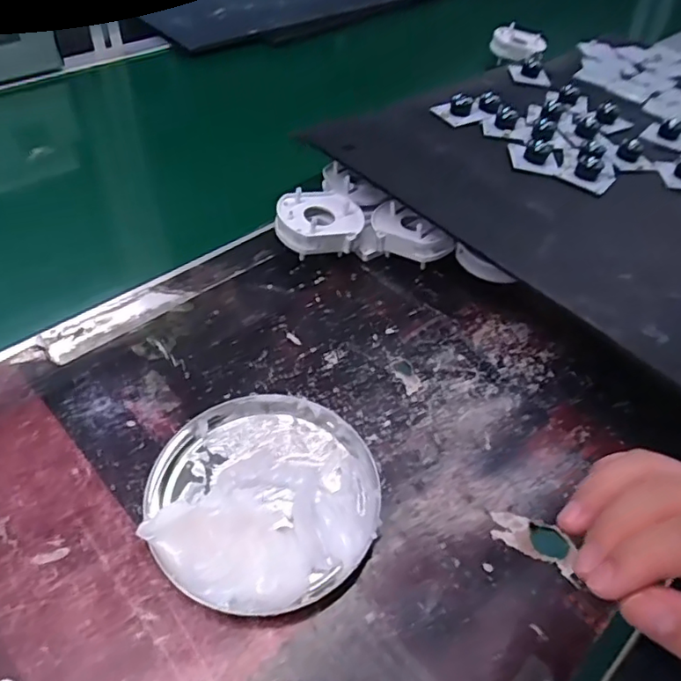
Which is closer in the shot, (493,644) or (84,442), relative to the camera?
(493,644)

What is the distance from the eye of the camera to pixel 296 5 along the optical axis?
0.792 m

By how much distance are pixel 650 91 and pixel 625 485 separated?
0.628 meters

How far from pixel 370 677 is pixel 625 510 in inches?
5.77

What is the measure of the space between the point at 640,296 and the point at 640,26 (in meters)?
2.334

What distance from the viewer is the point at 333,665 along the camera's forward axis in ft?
0.886

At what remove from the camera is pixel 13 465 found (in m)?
0.331

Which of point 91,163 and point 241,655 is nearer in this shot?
point 241,655

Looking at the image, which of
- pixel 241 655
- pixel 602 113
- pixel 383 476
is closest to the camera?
pixel 241 655

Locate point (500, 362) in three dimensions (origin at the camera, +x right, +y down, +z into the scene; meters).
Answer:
(0.116, 0.016, 0.407)

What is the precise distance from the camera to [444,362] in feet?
1.319

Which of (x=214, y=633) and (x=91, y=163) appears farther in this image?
(x=91, y=163)

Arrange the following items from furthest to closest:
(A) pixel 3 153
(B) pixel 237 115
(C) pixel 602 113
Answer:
(B) pixel 237 115 → (A) pixel 3 153 → (C) pixel 602 113

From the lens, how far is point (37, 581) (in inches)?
11.38

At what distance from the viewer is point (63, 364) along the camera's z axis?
0.382m

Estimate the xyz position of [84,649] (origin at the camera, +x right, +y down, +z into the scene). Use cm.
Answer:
(-12.3, 14.9, 27.1)

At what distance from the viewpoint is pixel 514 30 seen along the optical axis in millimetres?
773

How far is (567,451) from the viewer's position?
360 millimetres

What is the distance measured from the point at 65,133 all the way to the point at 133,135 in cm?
11.4

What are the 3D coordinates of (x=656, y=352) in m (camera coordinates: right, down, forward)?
(0.196, 0.007, 0.348)

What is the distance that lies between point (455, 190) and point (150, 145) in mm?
608

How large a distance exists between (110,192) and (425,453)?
853 mm

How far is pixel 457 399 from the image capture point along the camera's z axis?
380 mm
